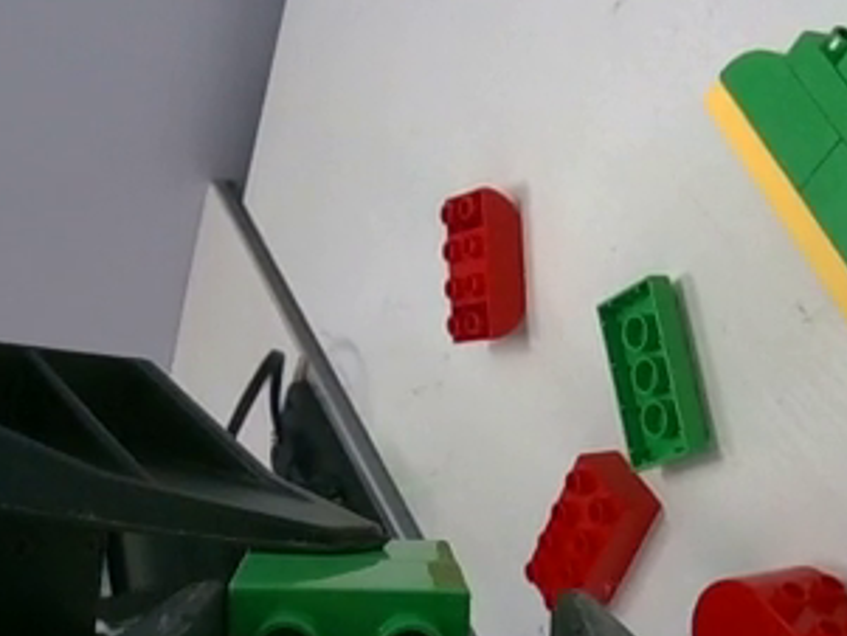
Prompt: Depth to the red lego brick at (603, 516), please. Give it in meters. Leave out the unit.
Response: 0.409

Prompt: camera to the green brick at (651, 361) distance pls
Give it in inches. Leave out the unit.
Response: 15.2

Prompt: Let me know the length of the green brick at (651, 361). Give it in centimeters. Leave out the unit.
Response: 6.4

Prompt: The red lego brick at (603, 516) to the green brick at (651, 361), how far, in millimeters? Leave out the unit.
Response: 61

